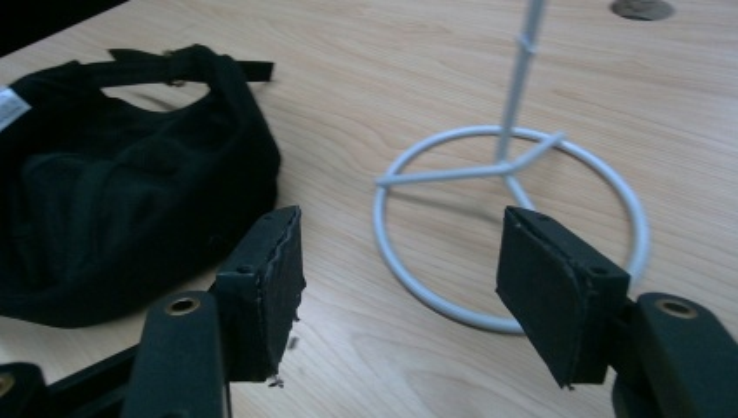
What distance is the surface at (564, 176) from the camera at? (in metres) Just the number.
0.214
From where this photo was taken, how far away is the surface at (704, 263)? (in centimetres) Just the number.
17.1
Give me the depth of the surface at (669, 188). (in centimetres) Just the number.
20.1
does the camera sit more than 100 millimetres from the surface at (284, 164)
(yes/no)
Yes.
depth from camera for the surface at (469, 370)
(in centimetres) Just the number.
15.3
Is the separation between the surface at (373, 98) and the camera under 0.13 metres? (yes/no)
No.
